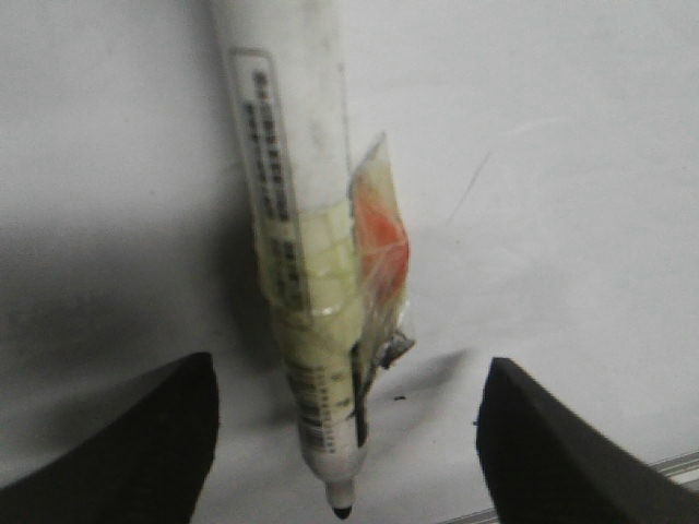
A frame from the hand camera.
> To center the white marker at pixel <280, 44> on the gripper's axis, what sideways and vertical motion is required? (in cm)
left 0.8; up 7.1
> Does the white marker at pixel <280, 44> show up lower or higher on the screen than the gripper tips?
higher
